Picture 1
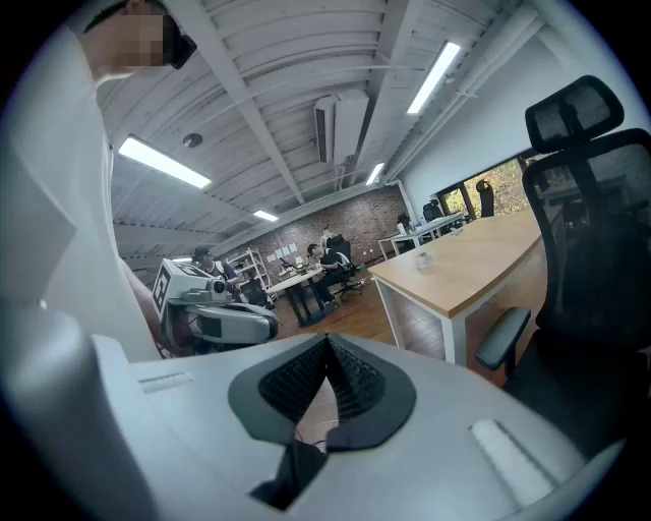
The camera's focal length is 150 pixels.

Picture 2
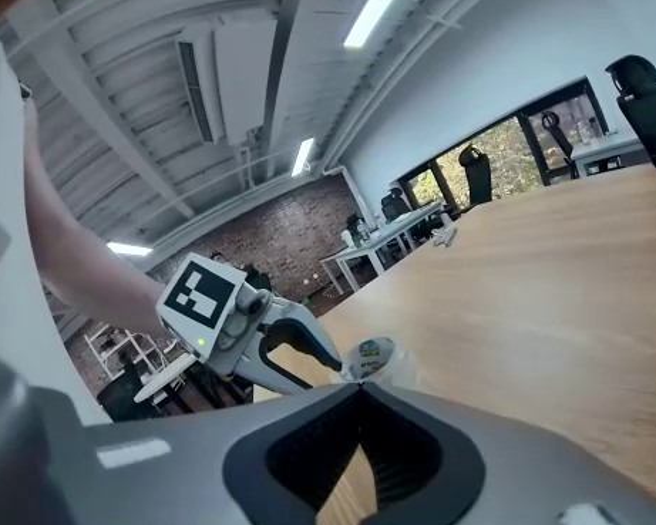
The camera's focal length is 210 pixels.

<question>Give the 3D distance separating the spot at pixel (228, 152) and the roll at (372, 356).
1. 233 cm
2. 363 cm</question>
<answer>2</answer>
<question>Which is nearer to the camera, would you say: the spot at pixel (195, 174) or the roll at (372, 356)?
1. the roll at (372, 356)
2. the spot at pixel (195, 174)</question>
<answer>1</answer>
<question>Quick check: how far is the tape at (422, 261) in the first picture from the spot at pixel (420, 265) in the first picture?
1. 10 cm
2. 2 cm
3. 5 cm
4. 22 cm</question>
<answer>2</answer>
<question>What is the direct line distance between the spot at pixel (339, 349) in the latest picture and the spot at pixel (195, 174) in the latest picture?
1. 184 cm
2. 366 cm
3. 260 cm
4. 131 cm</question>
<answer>2</answer>
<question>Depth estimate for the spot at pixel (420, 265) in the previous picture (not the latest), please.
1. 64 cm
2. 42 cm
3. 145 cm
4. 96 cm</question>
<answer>1</answer>
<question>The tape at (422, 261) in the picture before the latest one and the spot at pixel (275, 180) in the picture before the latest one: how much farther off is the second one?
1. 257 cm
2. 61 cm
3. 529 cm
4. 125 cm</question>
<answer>1</answer>
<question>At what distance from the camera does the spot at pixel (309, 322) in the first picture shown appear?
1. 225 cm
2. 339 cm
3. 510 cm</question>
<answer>1</answer>
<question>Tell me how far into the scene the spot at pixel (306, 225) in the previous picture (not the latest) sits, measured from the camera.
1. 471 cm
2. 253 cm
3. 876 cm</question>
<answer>1</answer>
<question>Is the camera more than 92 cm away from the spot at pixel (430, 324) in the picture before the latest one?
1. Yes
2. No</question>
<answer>1</answer>
